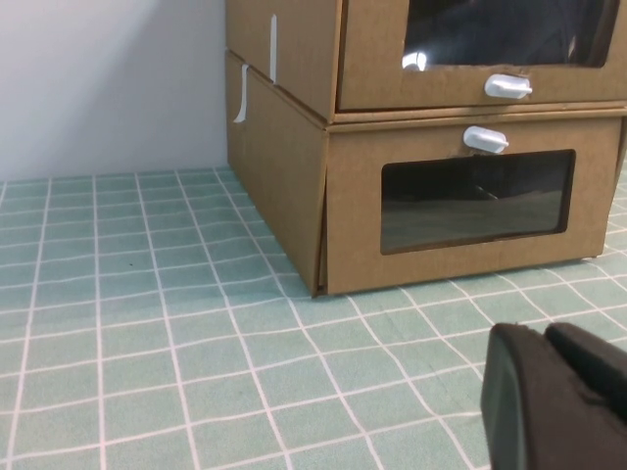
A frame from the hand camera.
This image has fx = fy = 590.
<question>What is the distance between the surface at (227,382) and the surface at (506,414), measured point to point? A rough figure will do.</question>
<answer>0.29m</answer>
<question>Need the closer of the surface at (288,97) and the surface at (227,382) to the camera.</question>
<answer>The surface at (227,382)</answer>
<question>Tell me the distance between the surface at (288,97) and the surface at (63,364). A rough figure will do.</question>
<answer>0.26m</answer>
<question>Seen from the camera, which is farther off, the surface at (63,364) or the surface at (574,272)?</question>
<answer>The surface at (574,272)</answer>
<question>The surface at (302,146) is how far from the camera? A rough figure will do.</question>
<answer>0.45m</answer>
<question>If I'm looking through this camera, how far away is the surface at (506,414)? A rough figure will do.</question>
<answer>0.10m</answer>
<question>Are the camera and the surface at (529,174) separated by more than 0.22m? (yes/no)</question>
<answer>Yes</answer>
